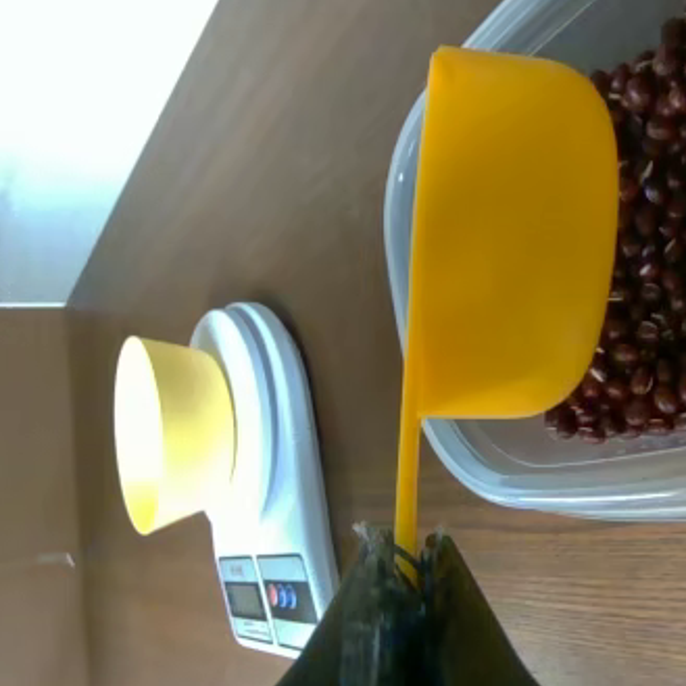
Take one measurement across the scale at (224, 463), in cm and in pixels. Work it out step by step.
True size: about 21.7 cm
Edges: (198, 326), (247, 645)
Apparent size = sqrt((247 - 198)^2 + (645 - 326)^2) = 323 px
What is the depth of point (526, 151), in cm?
10.4
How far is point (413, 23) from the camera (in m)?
0.322
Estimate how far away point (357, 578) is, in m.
0.078
